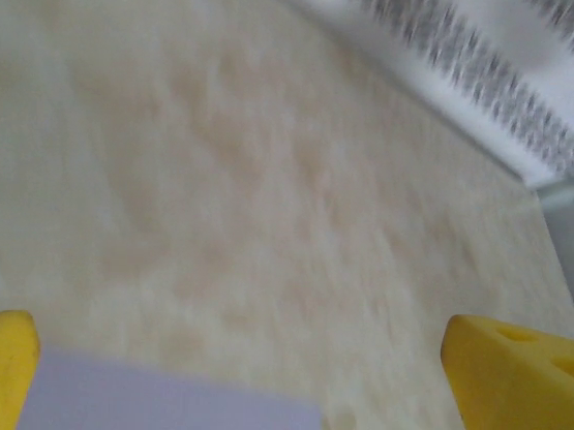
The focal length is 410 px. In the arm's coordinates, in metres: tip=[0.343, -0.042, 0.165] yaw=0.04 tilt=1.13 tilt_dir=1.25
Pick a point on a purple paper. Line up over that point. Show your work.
Purple paper: pixel (79, 393)
Going straight down, the gripper lands at: (51, 383)
Gap right in the image ~ 0.014 m
Gap up in the image ~ -0.004 m
Image right, in the arm's axes = (cos(yaw), sin(yaw)) = (cos(0.04), sin(0.04)) = (0.999, 0.040)
Image up, in the arm's axes = (-sin(yaw), cos(yaw)) = (-0.040, 0.999)
Move = gap right * image right + gap up * image up = 0.014 * (0.999, 0.040) + (-0.004) * (-0.040, 0.999) = (0.014, -0.003) m
New position = tip + move = (0.343, -0.042) + (0.014, -0.003) = (0.357, -0.045) m
Length of the move = sqrt(0.014**2 + (-0.003)**2) = 0.014 m
Lined up already (within 0.02 m)? 0.014 < 0.02, so yes
